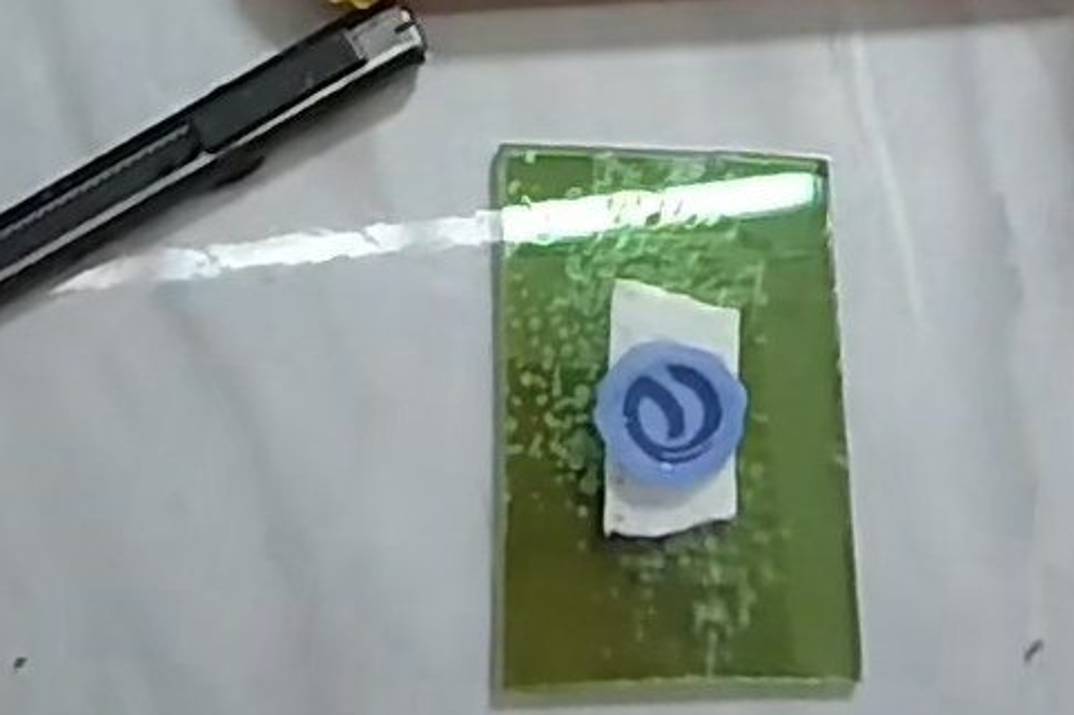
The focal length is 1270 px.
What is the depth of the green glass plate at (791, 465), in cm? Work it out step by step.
Endpoints: (671, 151), (678, 695)
Actual size ≈ 10.5 cm
Apparent size = √((678 - 671)² + (695 - 151)²) = 544 px
Distance from the camera = focal length · actual size / apparent size = 1270 · 10.5 / 544 = 24.5 cm
